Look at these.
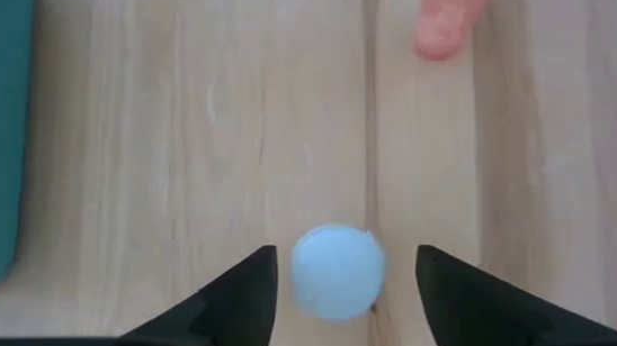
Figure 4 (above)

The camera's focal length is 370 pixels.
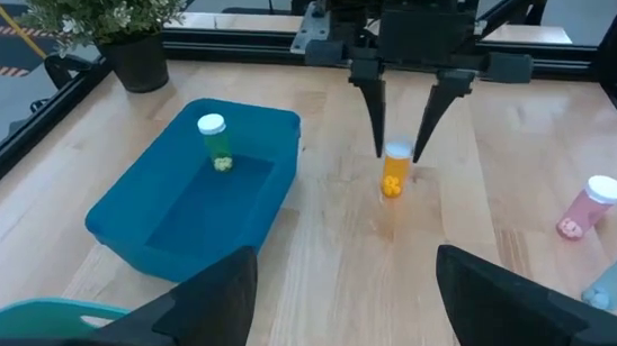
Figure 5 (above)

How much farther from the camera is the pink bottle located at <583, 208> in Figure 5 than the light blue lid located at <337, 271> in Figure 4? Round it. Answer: 21 cm
